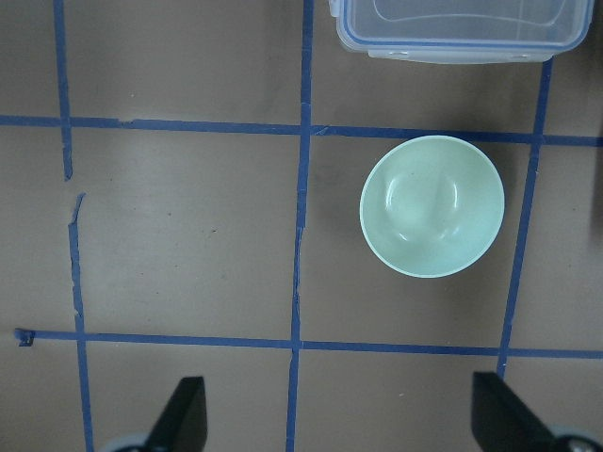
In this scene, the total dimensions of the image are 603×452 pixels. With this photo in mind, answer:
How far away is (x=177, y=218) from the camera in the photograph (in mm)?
470

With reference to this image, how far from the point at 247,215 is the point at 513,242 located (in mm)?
288

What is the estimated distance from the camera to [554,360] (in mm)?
504

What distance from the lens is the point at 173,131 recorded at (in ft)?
1.473

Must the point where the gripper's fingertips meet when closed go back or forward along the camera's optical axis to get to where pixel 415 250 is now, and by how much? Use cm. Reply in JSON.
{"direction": "forward", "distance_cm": 29.3}

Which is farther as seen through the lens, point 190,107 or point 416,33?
point 190,107

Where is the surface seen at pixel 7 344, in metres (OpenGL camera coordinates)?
(-0.344, -0.137, -0.505)

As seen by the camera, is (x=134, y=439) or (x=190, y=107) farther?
(x=134, y=439)

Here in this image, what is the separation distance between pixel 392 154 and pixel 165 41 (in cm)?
24.8

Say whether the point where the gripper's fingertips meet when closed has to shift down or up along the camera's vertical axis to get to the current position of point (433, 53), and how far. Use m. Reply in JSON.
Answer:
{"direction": "up", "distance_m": 0.201}

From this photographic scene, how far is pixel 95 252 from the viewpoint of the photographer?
0.479 m

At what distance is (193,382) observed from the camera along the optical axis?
0.461ft

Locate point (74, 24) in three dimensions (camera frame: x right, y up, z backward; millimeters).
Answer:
(-224, 197, -427)

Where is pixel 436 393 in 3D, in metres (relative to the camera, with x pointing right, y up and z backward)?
(0.156, -0.197, -0.515)

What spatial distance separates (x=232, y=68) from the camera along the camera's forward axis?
1.429 feet

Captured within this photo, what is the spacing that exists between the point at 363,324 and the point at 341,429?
0.456 feet

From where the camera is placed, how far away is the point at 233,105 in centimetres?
44.4

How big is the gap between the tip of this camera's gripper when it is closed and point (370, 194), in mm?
290

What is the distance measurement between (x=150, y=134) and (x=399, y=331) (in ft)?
1.135

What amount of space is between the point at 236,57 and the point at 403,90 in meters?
0.170

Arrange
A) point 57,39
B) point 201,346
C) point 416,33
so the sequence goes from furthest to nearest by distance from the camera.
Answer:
point 201,346
point 57,39
point 416,33

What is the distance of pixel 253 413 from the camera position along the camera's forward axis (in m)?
0.523

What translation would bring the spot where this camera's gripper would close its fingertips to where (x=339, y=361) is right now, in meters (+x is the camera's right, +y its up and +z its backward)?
(0.030, -0.099, -0.346)

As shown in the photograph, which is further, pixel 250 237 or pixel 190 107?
pixel 250 237

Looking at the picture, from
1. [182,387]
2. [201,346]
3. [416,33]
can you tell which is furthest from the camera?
[201,346]

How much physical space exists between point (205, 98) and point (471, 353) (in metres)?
0.406

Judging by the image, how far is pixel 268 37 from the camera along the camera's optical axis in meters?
0.429
